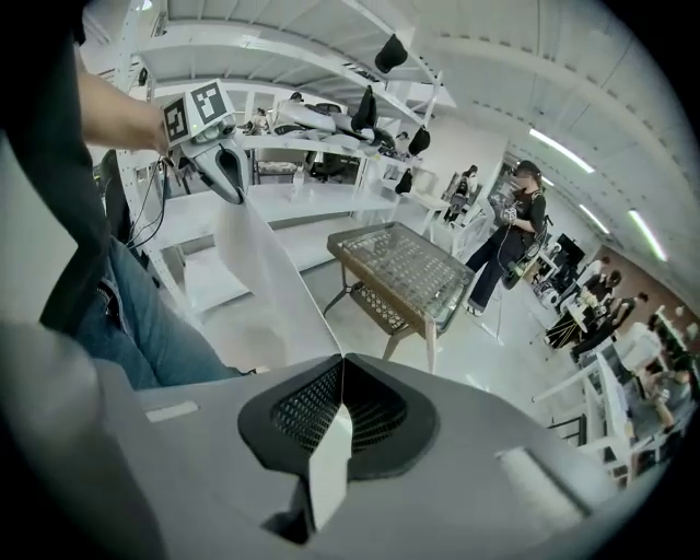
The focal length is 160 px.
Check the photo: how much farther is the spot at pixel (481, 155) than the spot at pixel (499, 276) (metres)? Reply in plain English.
I'd say 1.46 m.
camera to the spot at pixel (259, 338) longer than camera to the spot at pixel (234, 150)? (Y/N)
Y
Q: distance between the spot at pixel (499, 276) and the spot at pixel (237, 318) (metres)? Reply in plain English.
It comes to 2.43 m.
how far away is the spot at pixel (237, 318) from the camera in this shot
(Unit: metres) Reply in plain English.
Maybe 1.10 m.
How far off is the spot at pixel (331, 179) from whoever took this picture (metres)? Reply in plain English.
Roughly 2.03 m.
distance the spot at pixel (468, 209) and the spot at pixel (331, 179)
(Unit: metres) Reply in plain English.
Just about 3.85 m.
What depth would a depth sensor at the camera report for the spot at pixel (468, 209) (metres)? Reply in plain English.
3.68 m from the camera.
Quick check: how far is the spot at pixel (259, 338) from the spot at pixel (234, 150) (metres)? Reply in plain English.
approx 1.15 m
